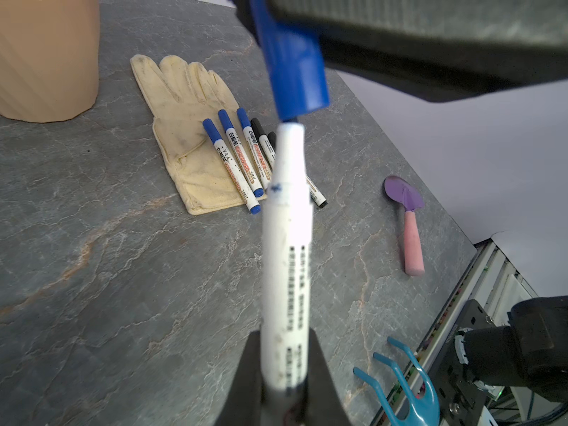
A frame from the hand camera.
More than 9 in between the camera and the point at x=511, y=206?
Yep
Which is more close to camera, the point at x=42, y=249 or the point at x=376, y=216?
The point at x=42, y=249
What's the distance to the point at x=364, y=284 from the camera position in inches?
13.0 in
Camera-wise, the point at x=43, y=129 or the point at x=412, y=147, which is closer?
The point at x=43, y=129
distance from camera to the point at x=389, y=271 in inches?
14.4 in
